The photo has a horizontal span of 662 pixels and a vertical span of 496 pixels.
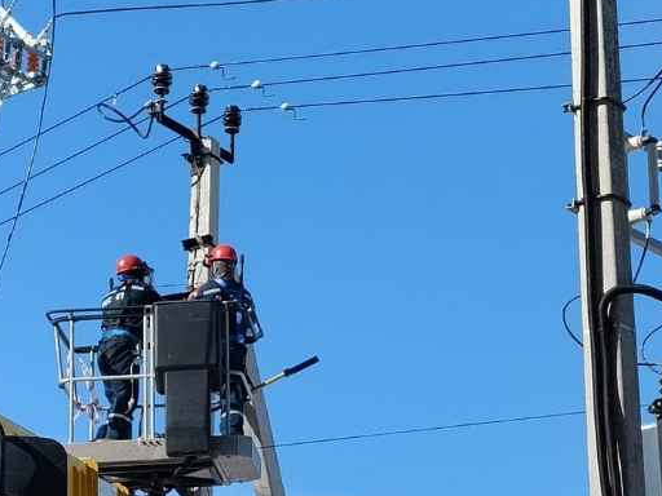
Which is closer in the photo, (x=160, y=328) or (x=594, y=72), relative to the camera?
(x=594, y=72)

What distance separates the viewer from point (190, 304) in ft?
40.1

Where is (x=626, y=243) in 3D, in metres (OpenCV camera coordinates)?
(1.84, -0.03, 9.99)

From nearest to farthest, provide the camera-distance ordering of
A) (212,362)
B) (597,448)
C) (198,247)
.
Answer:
(597,448), (212,362), (198,247)

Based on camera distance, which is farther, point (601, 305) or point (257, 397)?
point (257, 397)

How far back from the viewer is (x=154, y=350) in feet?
39.9

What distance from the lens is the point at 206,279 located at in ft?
45.8

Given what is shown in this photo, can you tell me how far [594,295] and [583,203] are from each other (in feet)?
2.11

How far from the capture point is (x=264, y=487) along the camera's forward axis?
14.2 meters

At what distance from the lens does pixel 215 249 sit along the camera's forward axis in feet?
43.9

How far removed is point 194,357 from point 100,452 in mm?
1146

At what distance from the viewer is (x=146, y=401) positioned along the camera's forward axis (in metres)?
12.3

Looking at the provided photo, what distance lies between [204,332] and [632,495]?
158 inches

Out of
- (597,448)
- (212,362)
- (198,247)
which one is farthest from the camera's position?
(198,247)

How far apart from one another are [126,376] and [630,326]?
14.1 ft

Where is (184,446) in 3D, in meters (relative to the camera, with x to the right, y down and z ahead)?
(-1.11, 1.50, 11.97)

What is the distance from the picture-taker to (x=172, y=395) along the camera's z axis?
39.8 ft

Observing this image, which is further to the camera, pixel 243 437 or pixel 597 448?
pixel 243 437

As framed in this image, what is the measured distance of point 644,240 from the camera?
11.1 m

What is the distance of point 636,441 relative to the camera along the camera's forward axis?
947 cm

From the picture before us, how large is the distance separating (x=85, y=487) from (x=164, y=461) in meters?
4.23

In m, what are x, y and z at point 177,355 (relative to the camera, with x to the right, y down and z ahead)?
(-1.17, 0.83, 12.13)

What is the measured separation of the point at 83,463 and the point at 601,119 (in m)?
4.12
